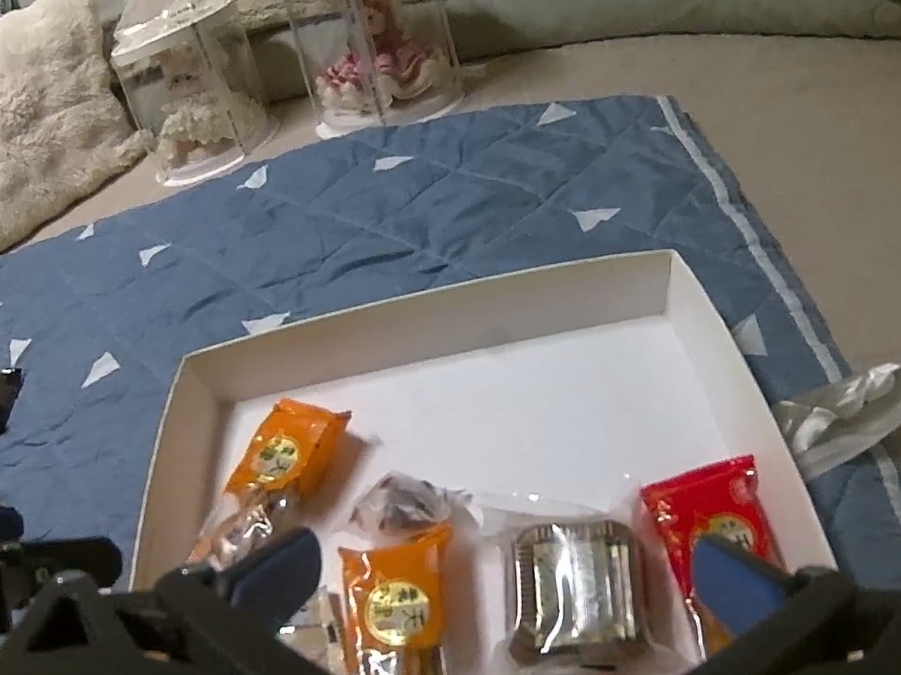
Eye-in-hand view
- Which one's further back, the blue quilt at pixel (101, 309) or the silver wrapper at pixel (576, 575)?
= blue quilt
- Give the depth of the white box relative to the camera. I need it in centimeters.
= 33.9
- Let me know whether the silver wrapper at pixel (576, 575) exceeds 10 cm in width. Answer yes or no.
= No
